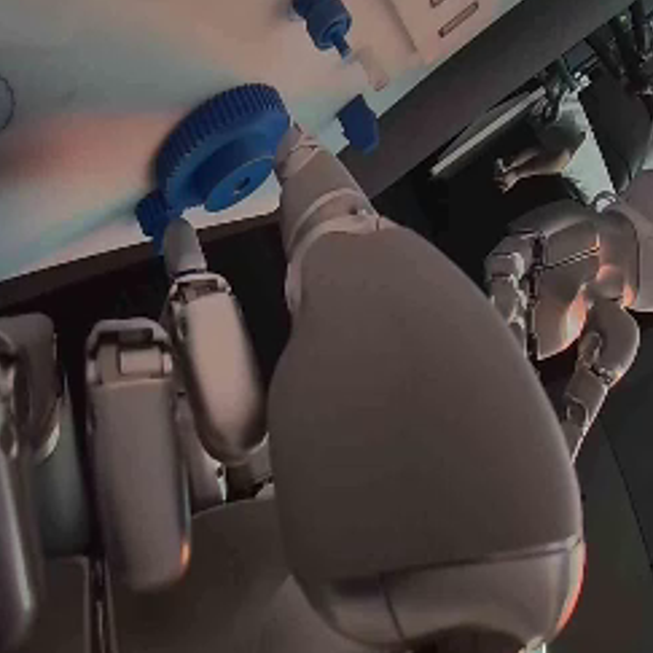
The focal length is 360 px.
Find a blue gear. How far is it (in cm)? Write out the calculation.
Location: (224, 149)
Edge pixels: (143, 229), (278, 94)
Span in pixels = sqrt((278 - 143)^2 + (229 - 94)^2) = 191 px
True span ≈ 7.5 cm
Depth = focal length * true span / span in pixels = 360 * 7.5 / 191 = 14.1 cm
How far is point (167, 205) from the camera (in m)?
0.150
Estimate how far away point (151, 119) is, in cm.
11.1
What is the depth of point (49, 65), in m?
0.067
